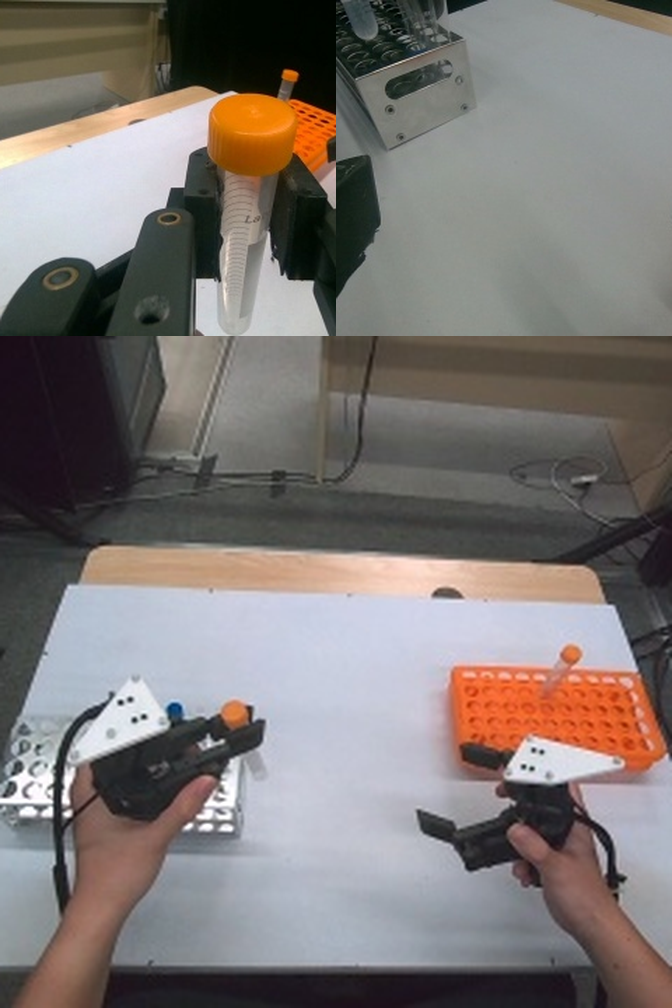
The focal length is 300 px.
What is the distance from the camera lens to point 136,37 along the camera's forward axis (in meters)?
1.774

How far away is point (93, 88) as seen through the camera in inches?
91.29

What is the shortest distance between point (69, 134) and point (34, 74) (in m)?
1.197

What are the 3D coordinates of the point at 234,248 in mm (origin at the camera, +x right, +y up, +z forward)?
(22, -26, 96)

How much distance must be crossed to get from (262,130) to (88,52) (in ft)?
5.705

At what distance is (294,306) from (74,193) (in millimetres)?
265

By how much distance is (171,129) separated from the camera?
518mm

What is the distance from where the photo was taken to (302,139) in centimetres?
41.9

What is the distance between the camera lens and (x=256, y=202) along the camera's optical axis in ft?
0.286

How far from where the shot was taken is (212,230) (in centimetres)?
8.2

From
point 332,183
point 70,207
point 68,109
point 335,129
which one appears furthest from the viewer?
point 68,109

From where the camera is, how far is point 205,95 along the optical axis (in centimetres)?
69.7

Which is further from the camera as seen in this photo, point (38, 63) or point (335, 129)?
point (38, 63)

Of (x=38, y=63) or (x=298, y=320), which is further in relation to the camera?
(x=38, y=63)

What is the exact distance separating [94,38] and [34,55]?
0.311 m

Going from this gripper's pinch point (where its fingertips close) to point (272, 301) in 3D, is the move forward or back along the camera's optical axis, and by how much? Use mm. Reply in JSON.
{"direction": "forward", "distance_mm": 153}

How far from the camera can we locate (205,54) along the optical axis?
1481mm

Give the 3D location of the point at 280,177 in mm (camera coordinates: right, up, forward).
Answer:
(34, -3, 87)

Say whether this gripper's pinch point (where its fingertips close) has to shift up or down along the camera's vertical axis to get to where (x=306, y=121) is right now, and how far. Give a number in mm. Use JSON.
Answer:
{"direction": "up", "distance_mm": 83}

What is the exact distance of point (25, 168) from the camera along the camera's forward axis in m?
0.407

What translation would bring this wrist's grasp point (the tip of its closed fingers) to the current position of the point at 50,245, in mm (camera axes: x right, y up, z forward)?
(-137, -69, 199)

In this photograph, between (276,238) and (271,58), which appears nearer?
(276,238)

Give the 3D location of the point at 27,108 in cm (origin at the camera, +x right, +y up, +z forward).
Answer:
(-85.2, 36.6, 198.2)

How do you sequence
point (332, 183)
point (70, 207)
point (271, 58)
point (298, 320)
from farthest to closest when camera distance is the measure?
point (271, 58) → point (332, 183) → point (70, 207) → point (298, 320)

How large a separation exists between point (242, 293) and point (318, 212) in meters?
0.053

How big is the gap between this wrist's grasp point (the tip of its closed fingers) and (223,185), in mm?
25

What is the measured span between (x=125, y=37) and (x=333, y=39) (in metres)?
1.132
